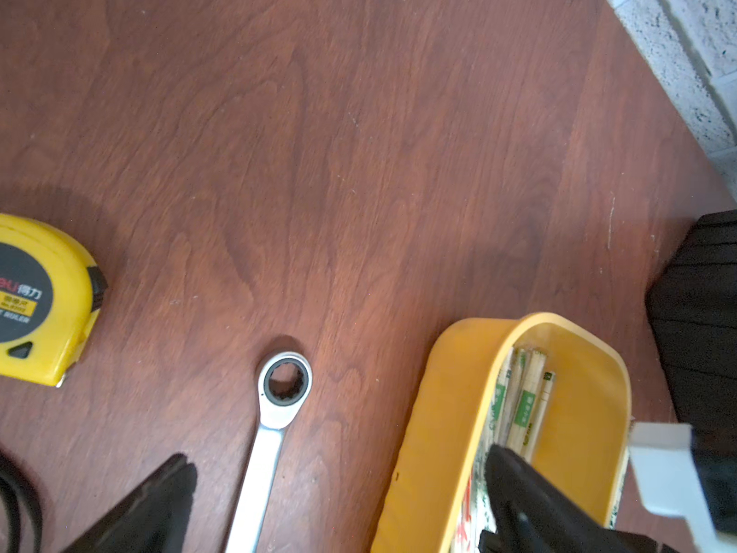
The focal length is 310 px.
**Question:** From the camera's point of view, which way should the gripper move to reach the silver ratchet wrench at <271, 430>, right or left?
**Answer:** left

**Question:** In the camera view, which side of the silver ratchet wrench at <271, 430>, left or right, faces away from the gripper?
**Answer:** left

